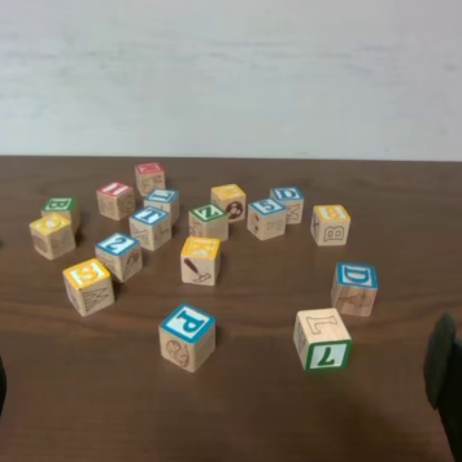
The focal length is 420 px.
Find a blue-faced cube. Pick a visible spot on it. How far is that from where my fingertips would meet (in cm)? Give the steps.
Where the fingertips would meet: pixel (210, 382), depth: about 9.5 cm
Blue-faced cube: pixel (187, 327), depth: about 28.8 cm
Ahead = object depth - fingertip depth = 28.8 - 9.5 = 19.3 cm
Right of the fingertips: about -1.6 cm
Down from the fingertips: about 3.3 cm
Straight-line distance = sqrt(ahead^2 + right^2 + down^2) = sqrt(19.3^2 + (-1.6)^2 + 3.3^2) = 19.6 cm
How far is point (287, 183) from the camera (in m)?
0.544
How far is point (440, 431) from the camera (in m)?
0.254
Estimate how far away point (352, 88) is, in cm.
55.9
